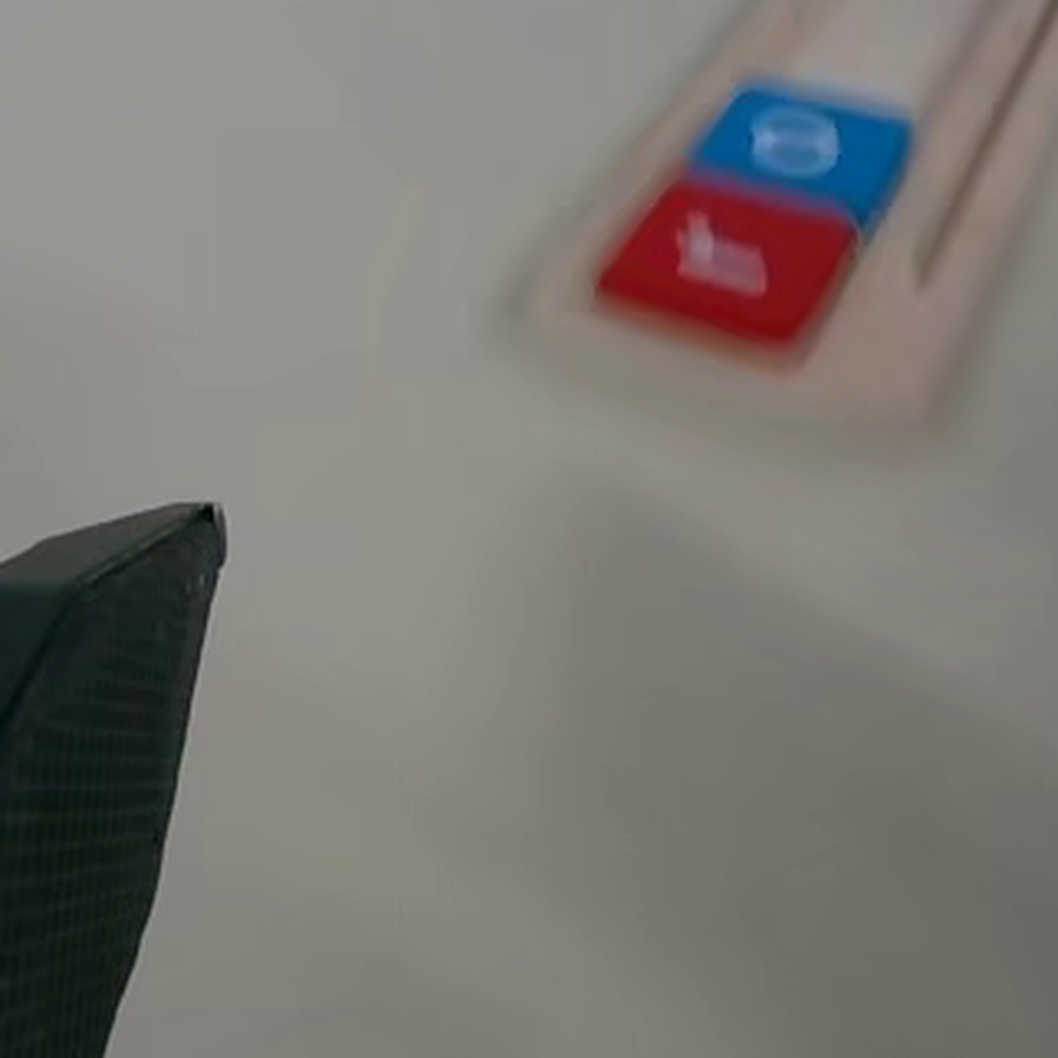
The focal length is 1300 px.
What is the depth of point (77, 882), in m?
0.073
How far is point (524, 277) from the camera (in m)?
0.203
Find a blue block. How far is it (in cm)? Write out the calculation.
Pixel: (803, 142)
Opposite edges: (721, 112), (897, 178)
Size in the image = √((897 − 721)² + (178 − 112)²) = 188 px
Physical size ≈ 3.1 cm
Distance from the camera = focal length × physical size ÷ size in the image = 1300 × 3.1 ÷ 188 = 21.4 cm
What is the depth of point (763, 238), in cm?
19.6
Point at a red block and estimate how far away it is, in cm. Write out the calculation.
Pixel: (744, 264)
Opposite edges: (635, 229), (832, 290)
Size in the image = √((832 − 635)² + (290 − 229)²) = 206 px
Physical size ≈ 3.2 cm
Distance from the camera = focal length × physical size ÷ size in the image = 1300 × 3.2 ÷ 206 = 20.2 cm
